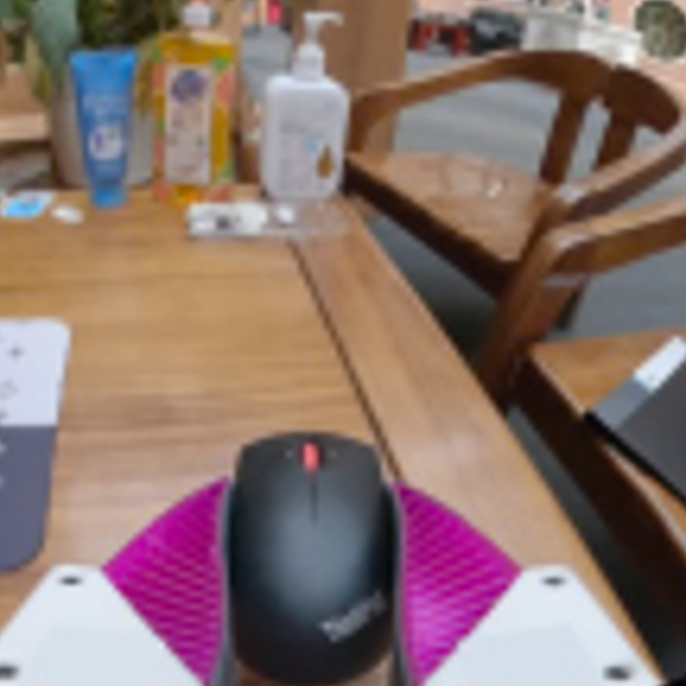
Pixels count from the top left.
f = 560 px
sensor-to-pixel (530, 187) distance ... 1.261 m
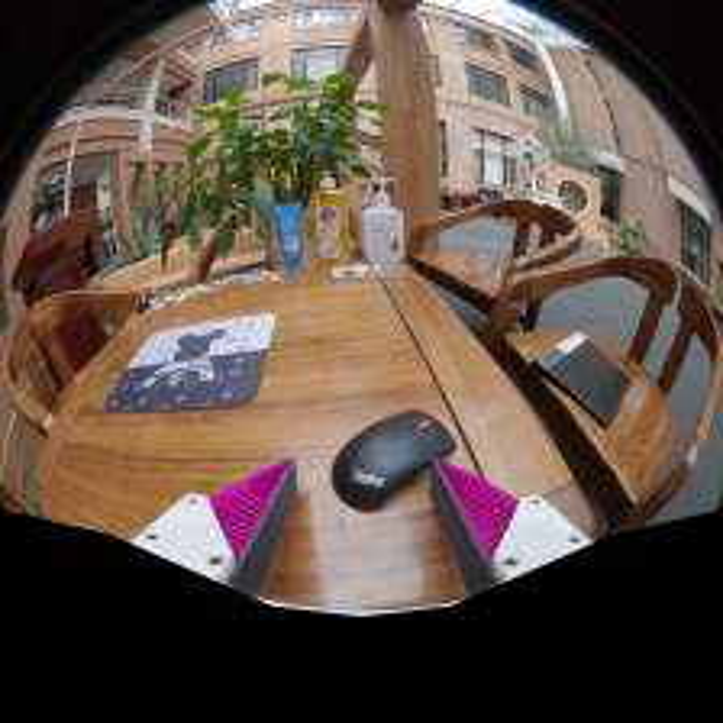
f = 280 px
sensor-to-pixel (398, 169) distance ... 1.379 m
